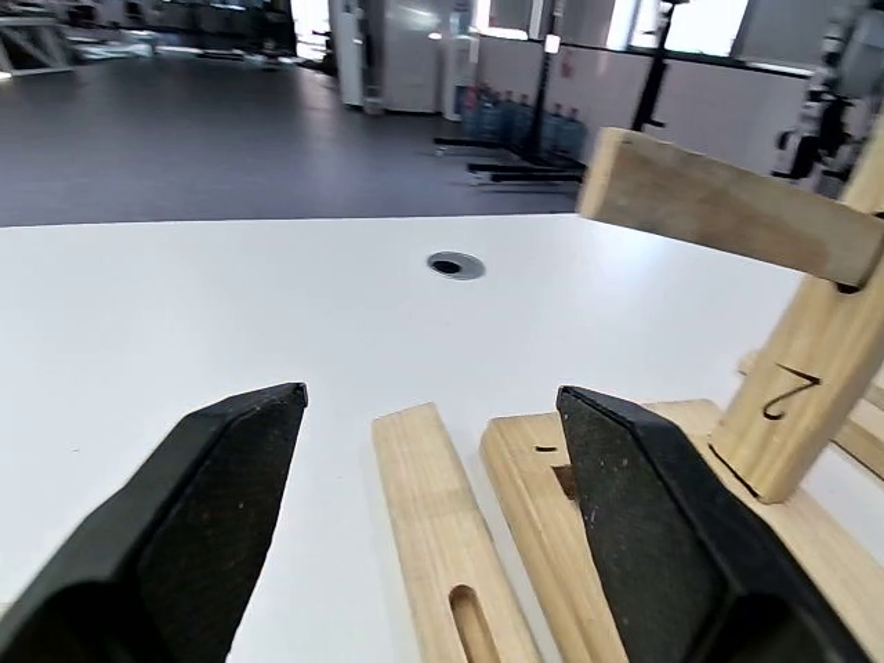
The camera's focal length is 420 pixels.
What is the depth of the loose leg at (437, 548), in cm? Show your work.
True span ≈ 3.8 cm
Edges: (399, 564), (486, 529)
Span in pixels = √((486 − 399)² + (564 − 529)²) = 94 px
Distance from the camera = focal length × true span ÷ span in pixels = 420 × 3.8 ÷ 94 = 17.0 cm
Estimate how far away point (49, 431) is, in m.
0.214
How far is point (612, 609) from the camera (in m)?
0.073
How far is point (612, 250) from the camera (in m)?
0.481
